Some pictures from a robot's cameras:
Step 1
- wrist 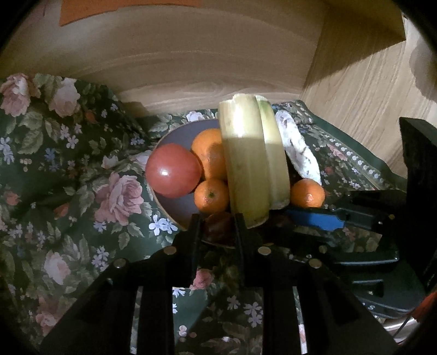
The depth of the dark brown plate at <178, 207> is 15 cm.
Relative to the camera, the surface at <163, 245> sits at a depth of 13 cm.
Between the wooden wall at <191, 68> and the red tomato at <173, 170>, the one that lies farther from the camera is the wooden wall.
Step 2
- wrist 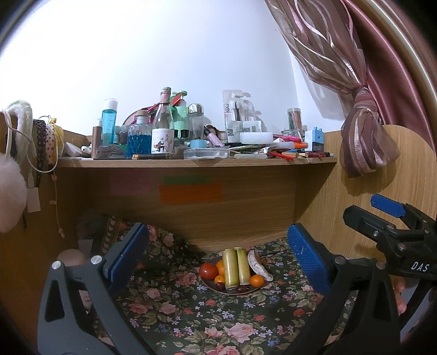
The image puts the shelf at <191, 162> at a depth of 32 cm.
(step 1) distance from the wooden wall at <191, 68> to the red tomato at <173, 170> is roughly 20 cm
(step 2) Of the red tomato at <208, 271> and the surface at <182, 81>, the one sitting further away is the surface at <182, 81>.
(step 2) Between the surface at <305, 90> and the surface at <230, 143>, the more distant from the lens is the surface at <305, 90>.
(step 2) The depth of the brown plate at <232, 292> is 34 cm.
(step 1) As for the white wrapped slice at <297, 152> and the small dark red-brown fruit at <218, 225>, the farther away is the white wrapped slice.
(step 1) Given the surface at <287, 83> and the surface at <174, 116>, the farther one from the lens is the surface at <287, 83>.
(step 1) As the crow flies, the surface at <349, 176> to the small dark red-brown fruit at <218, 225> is 28 cm.
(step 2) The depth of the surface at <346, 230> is 37 cm.
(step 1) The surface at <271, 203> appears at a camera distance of 15 cm.
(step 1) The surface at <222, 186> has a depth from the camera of 15 cm.
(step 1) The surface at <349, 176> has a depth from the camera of 24 cm.
